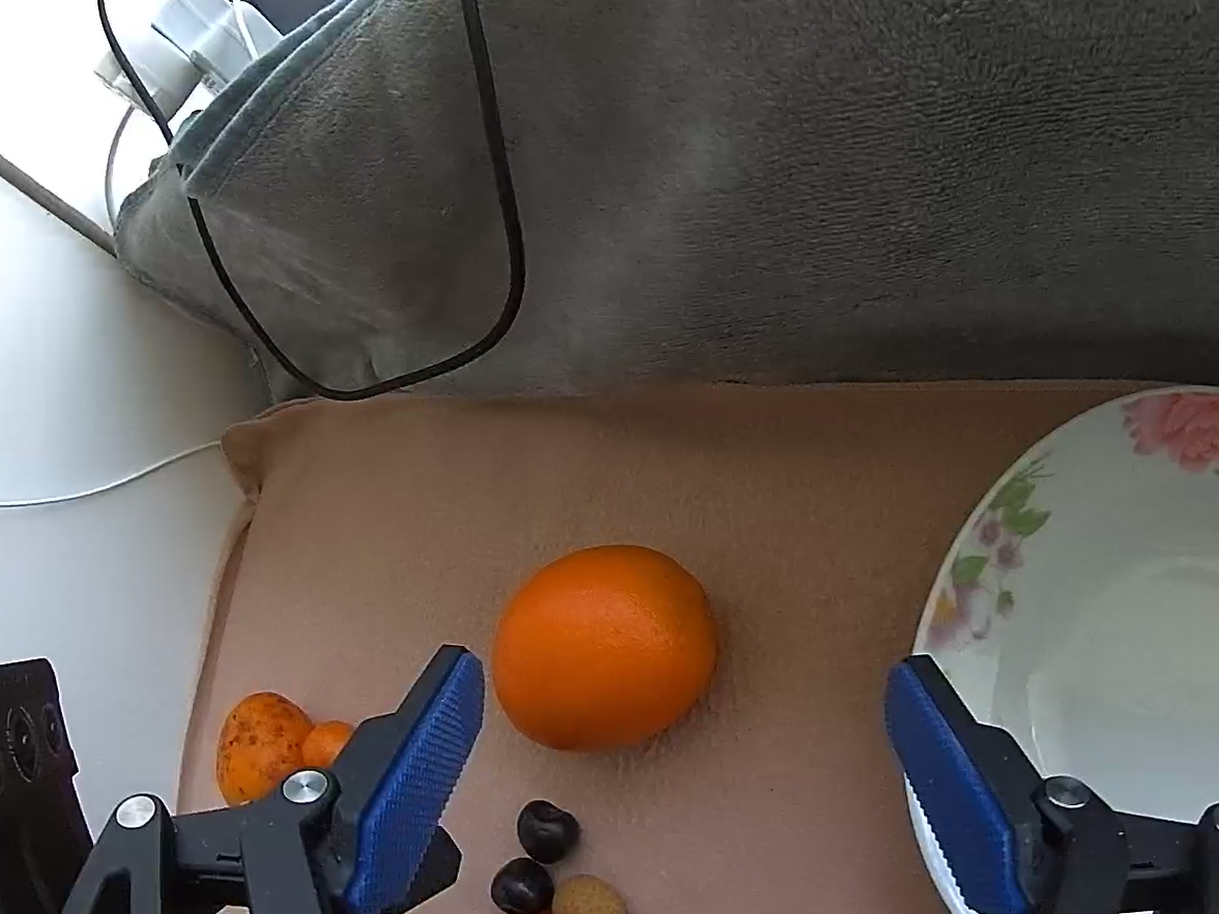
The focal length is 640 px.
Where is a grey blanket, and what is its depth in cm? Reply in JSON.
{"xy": [837, 107], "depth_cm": 9.9}
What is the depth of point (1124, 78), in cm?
7.2
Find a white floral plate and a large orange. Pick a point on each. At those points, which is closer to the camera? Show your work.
White floral plate: at (1182, 602), depth ≈ 14.6 cm
Large orange: at (607, 644), depth ≈ 17.9 cm
Depths: 14.6 < 17.9
Closer: white floral plate
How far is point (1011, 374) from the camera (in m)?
0.183
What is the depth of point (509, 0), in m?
0.104
